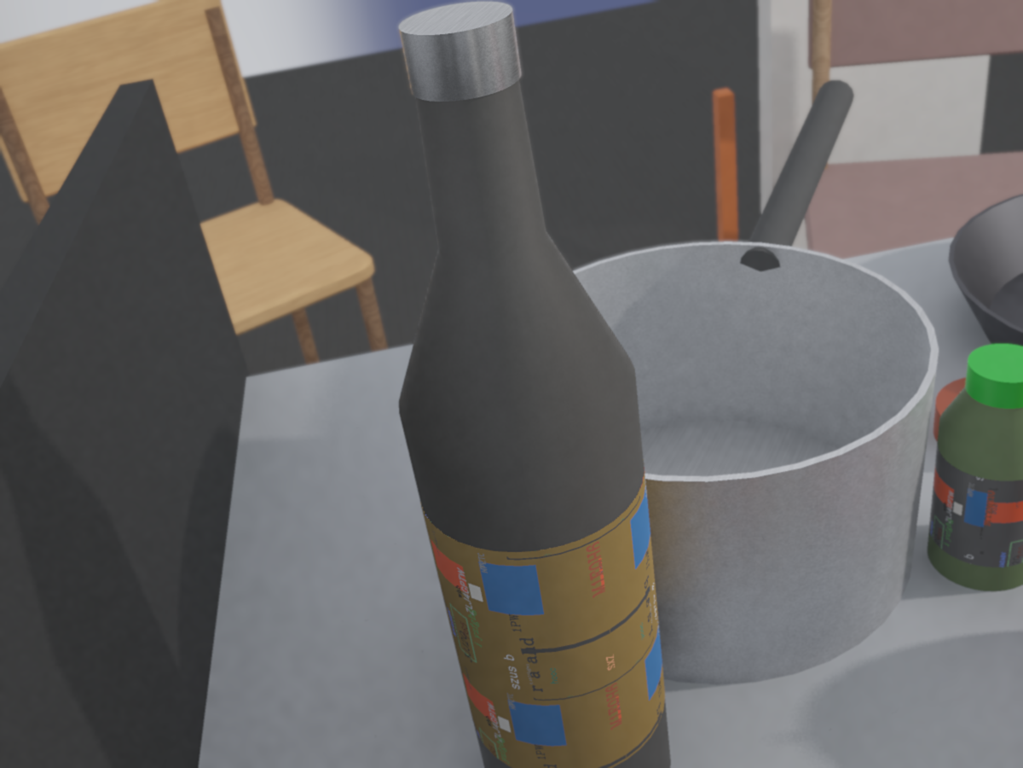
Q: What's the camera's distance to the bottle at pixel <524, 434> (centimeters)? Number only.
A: 30.4
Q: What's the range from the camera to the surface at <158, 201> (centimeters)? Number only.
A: 58.9
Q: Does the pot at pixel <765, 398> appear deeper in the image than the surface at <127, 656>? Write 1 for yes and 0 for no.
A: 1
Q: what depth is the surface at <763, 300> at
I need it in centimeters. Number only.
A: 56.3
